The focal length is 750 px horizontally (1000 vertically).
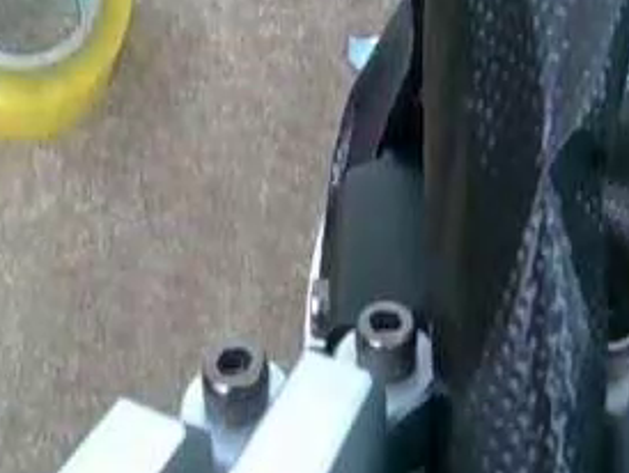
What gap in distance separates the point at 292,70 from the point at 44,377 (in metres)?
0.22

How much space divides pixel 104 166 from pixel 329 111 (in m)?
0.15

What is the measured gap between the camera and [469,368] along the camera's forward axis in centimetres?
8.7

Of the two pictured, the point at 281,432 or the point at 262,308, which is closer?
the point at 281,432

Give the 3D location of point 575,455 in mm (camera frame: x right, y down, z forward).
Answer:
(29, 18, 83)

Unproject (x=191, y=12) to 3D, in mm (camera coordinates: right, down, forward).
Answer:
(-80, -112, 496)

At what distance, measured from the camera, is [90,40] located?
1.388 ft

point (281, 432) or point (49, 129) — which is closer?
point (281, 432)

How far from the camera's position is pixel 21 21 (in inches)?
17.68

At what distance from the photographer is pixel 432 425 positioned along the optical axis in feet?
0.31

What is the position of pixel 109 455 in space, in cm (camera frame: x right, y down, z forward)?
(-2.1, 1.7, 8.1)

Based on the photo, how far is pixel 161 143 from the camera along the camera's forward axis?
47.1cm

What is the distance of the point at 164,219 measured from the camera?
1.517ft

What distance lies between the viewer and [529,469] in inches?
3.28

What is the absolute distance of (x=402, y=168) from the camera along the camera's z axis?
0.403 ft

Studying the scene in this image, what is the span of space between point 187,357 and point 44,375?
77 mm

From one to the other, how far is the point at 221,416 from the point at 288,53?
44.0 centimetres

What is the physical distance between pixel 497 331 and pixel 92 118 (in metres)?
0.41

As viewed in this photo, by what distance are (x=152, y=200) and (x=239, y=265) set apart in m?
0.06

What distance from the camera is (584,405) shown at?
0.08m
